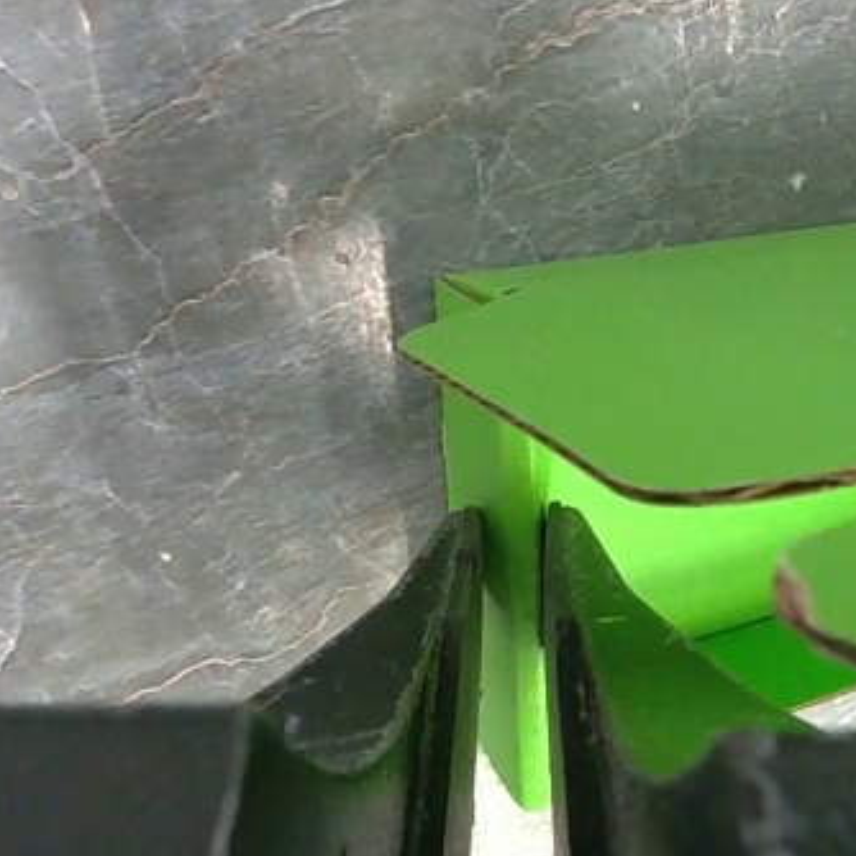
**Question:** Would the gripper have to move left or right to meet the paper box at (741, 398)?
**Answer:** right

